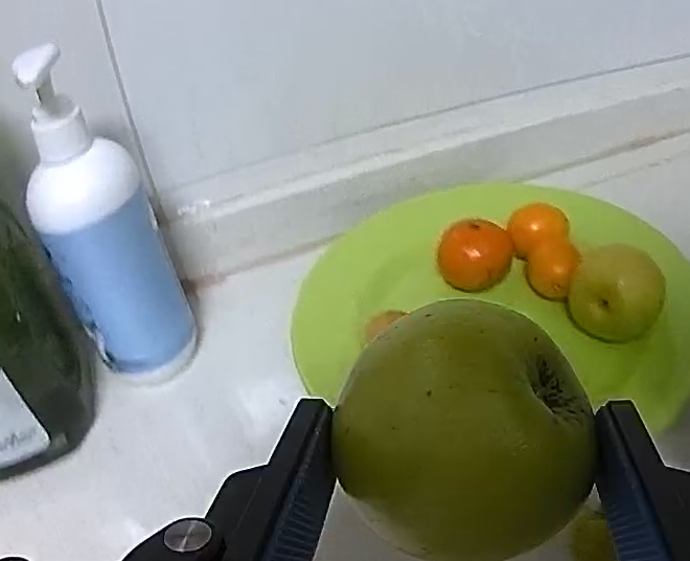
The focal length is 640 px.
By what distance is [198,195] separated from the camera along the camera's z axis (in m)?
0.40

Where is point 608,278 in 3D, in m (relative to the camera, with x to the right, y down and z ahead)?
(0.126, 0.000, 0.289)

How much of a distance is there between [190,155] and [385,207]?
5.23 inches

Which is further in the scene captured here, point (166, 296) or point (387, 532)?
point (166, 296)

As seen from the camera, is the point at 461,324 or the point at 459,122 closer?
the point at 461,324

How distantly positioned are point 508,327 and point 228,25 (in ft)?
0.95

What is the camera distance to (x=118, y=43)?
12.77 inches

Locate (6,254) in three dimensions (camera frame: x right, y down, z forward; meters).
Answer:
(-0.161, -0.010, 0.273)

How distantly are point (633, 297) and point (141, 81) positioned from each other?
28.8 centimetres

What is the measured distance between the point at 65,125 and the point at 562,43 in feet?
1.07

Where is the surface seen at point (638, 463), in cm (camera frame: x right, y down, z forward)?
(4.4, 2.9, 8.9)

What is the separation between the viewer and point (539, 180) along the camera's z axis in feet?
1.45

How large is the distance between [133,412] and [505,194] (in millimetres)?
265

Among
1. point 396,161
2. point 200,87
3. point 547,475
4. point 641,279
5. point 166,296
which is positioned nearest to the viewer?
point 547,475

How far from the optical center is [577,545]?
220 millimetres

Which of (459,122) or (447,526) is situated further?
(459,122)

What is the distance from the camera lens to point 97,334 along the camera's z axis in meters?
0.32

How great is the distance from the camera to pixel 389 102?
398mm

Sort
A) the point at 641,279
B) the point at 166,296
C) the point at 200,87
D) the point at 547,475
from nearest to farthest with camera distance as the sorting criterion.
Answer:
the point at 547,475 → the point at 641,279 → the point at 166,296 → the point at 200,87

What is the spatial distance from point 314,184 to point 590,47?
0.723 ft

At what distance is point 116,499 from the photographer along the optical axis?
0.29 metres

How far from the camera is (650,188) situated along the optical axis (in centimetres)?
41.7

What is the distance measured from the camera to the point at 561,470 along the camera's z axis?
0.10 metres
